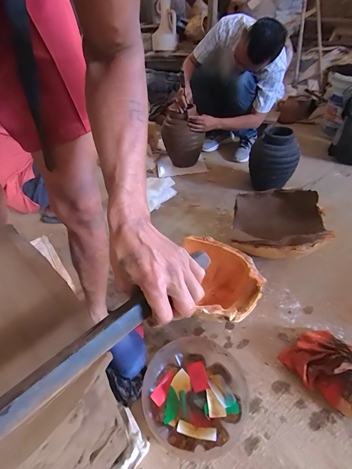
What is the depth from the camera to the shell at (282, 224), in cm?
97.5
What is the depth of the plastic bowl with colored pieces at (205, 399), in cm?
64.7
